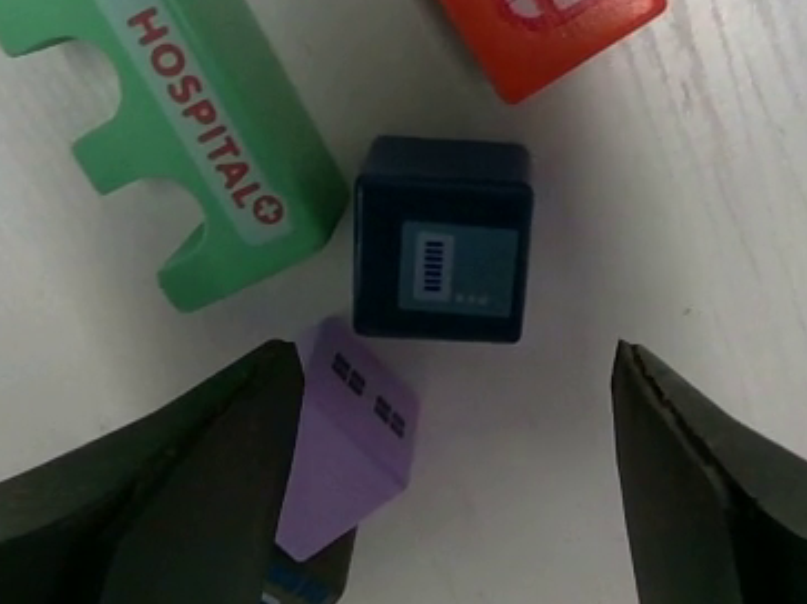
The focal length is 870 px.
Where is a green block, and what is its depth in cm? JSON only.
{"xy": [212, 118], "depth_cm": 13.8}
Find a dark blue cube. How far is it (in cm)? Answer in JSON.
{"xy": [443, 207], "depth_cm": 14.4}
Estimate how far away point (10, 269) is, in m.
0.180
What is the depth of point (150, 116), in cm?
13.8
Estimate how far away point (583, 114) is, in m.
0.168
